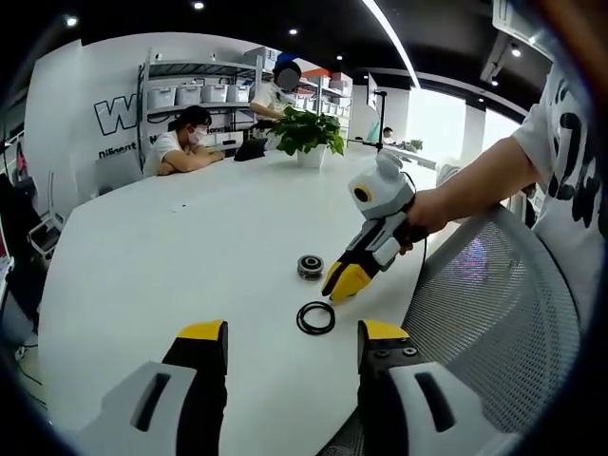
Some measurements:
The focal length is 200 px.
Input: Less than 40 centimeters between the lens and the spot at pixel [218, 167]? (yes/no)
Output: no
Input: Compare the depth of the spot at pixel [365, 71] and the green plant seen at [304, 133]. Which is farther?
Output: Farther: the spot at pixel [365, 71]
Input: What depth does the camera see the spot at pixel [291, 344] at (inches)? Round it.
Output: 8 inches, roughly.
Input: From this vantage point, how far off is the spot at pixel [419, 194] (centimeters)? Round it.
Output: The spot at pixel [419, 194] sits about 24 centimeters away.
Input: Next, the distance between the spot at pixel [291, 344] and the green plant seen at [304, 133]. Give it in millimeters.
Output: It comes to 854 millimeters.
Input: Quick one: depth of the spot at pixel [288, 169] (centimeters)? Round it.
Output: That's 92 centimeters.
